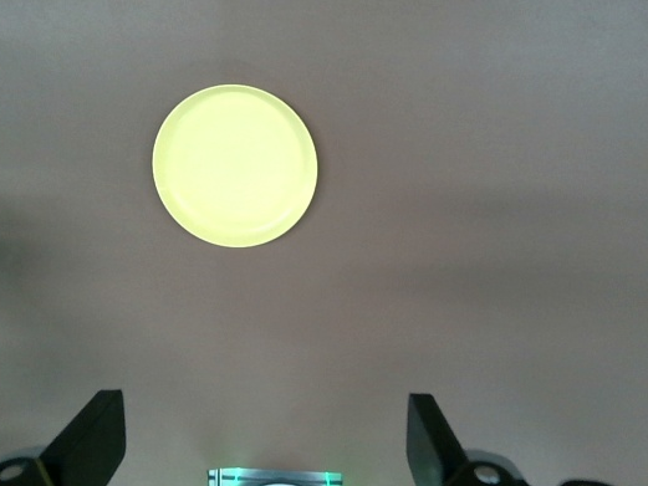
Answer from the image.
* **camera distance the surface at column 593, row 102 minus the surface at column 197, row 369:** -87 millimetres
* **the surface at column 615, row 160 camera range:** 567 millimetres
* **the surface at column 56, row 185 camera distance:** 545 millimetres
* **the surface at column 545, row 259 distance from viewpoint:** 603 millimetres
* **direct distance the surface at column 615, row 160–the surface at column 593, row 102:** 75 millimetres
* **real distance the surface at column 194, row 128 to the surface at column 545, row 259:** 448 millimetres
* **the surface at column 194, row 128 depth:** 528 millimetres
